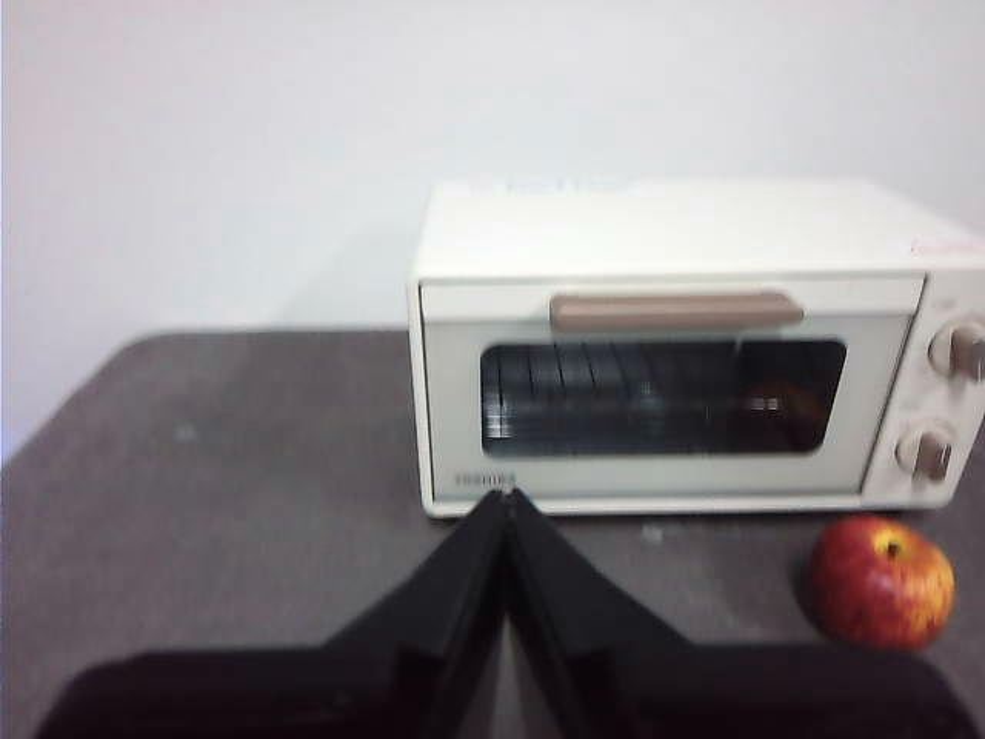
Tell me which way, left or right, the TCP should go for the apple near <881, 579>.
right
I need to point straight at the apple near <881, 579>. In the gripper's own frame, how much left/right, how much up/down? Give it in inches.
right by 8.0 in, down by 6.7 in
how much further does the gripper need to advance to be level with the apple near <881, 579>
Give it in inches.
8.4 in
